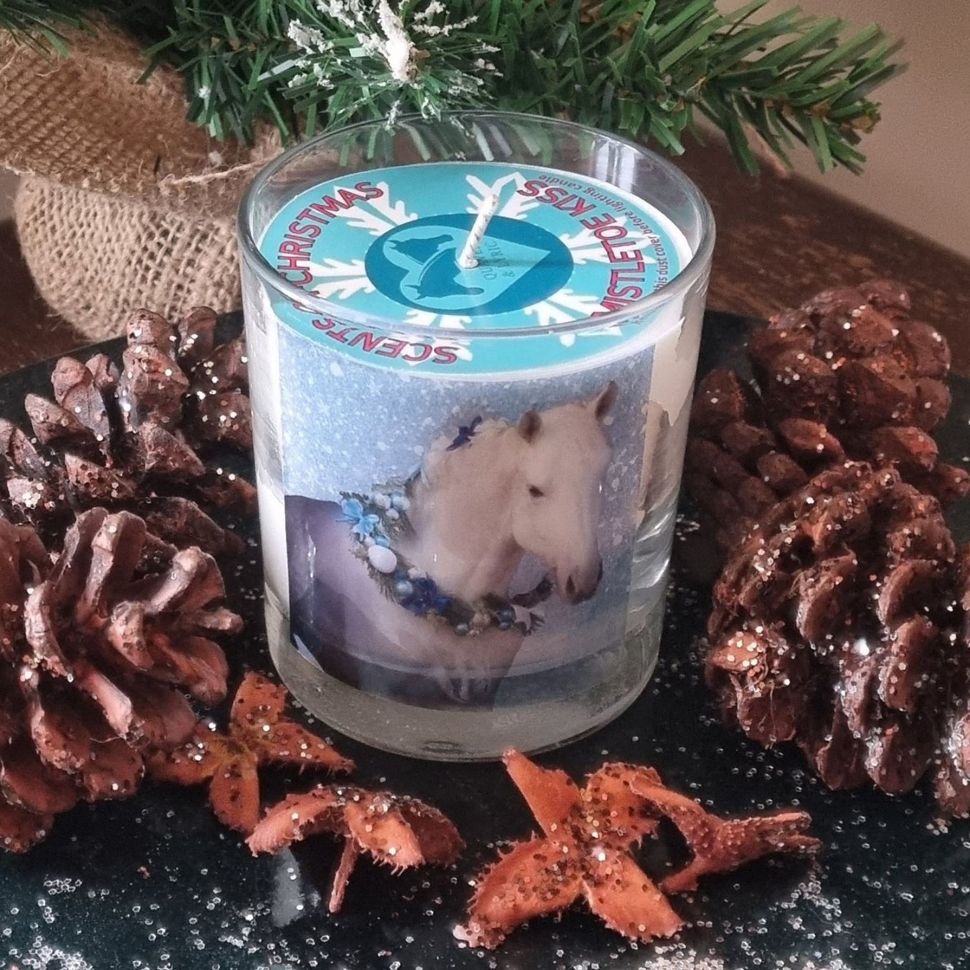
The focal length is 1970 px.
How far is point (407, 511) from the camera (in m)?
0.317
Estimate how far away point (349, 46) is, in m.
0.346
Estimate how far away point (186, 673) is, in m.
0.312
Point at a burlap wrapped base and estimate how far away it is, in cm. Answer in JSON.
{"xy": [122, 256], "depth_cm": 46.3}
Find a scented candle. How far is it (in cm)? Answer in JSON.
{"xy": [468, 423], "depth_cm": 30.7}
